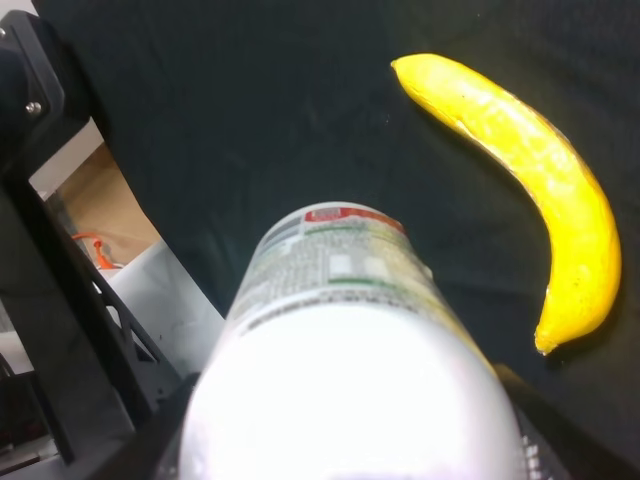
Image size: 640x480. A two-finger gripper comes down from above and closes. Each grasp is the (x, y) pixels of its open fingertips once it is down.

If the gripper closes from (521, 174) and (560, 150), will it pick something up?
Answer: No

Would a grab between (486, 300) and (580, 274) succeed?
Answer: No

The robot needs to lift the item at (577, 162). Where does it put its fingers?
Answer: [[491, 187], [591, 133]]

